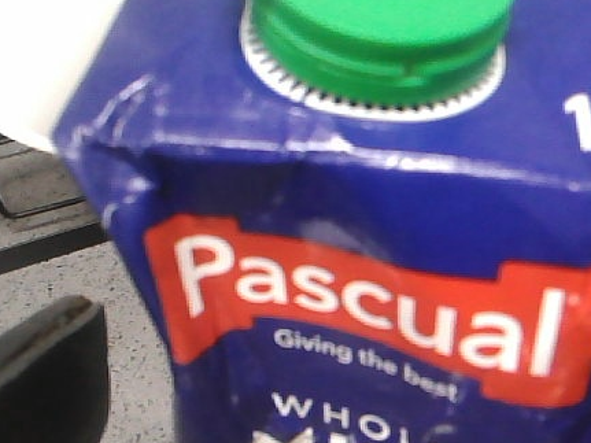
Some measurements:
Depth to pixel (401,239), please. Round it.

about 7 cm

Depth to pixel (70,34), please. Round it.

about 27 cm

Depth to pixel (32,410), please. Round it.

about 8 cm

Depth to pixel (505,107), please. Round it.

about 7 cm

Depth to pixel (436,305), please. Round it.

about 8 cm

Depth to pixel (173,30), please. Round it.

about 8 cm

